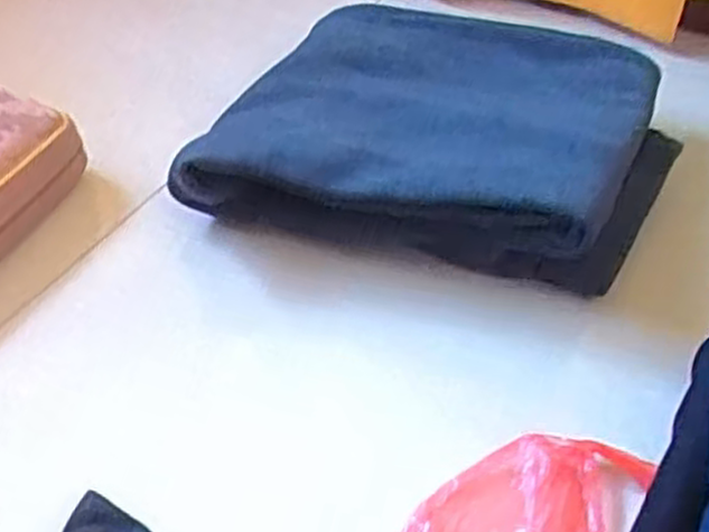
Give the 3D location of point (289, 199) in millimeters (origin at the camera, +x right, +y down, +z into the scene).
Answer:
(-49, -50, 675)

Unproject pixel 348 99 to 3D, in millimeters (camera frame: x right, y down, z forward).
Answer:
(-5, -142, 756)

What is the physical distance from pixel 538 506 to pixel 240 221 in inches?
12.66

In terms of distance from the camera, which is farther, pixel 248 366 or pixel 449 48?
pixel 449 48

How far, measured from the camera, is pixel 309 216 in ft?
2.253

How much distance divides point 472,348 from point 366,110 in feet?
0.703

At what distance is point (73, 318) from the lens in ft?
2.319

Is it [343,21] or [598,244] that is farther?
[343,21]

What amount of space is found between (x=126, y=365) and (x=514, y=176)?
13.11 inches

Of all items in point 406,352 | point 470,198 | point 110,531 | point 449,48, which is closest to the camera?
point 110,531

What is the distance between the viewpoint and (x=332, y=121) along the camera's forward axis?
0.734 m

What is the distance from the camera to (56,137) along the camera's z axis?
0.708 meters

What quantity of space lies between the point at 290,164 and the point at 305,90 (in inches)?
5.39

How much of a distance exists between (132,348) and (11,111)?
0.218m

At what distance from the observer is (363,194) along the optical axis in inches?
25.46

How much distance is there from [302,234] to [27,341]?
22.8cm

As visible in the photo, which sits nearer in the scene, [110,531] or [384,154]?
[110,531]

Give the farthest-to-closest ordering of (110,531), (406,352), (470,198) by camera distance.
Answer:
(406,352)
(470,198)
(110,531)

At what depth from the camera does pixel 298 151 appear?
0.671 m

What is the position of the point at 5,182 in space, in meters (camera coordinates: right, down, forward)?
(-0.265, -0.064, 0.677)

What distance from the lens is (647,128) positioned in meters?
0.749

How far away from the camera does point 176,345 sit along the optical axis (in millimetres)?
702

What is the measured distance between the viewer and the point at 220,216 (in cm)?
71.1
